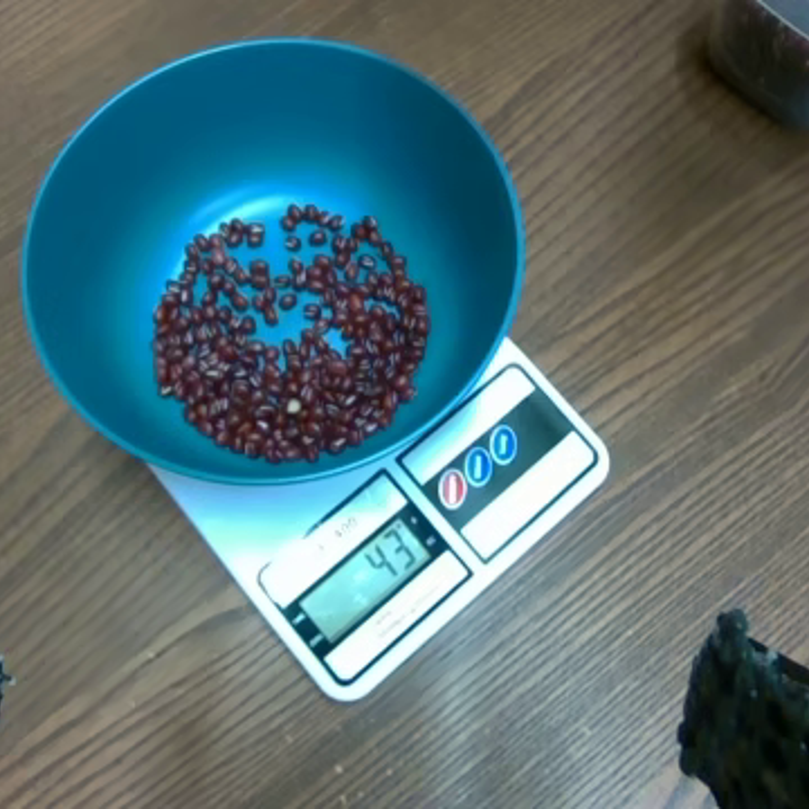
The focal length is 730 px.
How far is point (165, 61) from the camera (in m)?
0.398
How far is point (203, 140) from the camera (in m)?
0.293
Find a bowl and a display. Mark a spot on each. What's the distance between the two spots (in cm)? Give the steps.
Bowl: pixel (268, 124), depth ≈ 29.6 cm
Display: pixel (387, 560), depth ≈ 29.2 cm
Gap across the image ≈ 18.3 cm
Depth gap = 29.6 − 29.2 = 0.4 cm
Straight-line distance = √(gap across the image² + depth gap²) = √(18.3² + 0.4²) = 18.3 cm
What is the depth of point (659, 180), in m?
0.365
